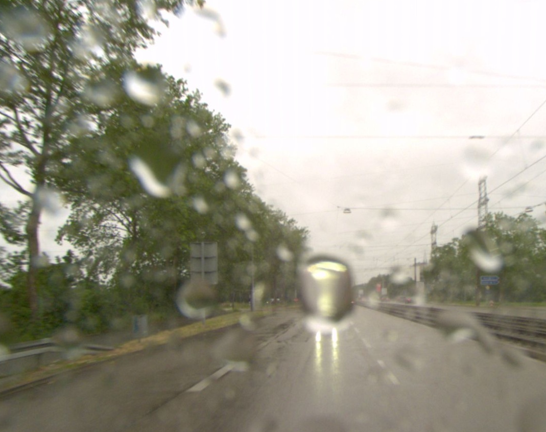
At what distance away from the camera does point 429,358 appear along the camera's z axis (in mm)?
10168

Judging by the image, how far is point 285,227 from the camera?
80761 mm

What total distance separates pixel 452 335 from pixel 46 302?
615 inches

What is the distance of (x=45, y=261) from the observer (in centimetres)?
2035

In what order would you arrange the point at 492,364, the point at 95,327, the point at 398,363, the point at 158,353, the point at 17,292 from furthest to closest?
the point at 95,327 → the point at 17,292 → the point at 158,353 → the point at 398,363 → the point at 492,364

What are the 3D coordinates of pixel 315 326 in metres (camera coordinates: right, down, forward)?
(2.40, 6.00, 24.46)

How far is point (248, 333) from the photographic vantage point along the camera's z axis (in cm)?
2189

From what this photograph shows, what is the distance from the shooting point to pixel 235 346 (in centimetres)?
1623

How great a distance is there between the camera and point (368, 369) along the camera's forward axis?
9060mm

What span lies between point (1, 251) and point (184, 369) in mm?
10374

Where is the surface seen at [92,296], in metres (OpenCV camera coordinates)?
(-8.77, 4.16, 24.17)

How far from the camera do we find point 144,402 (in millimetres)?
7596

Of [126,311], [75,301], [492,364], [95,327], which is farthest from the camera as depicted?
[126,311]

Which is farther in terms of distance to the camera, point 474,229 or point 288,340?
point 474,229

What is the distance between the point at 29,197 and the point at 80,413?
13468mm

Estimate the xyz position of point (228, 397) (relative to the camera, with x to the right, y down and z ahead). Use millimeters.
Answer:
(-731, 3064, 7602)

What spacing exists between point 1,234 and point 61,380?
1041cm

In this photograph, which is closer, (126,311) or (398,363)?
(398,363)

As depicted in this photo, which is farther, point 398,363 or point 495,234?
point 495,234

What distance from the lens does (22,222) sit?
731 inches

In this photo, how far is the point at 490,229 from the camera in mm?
68091

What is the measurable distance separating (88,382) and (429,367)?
23.8ft

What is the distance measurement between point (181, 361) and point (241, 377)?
3421mm
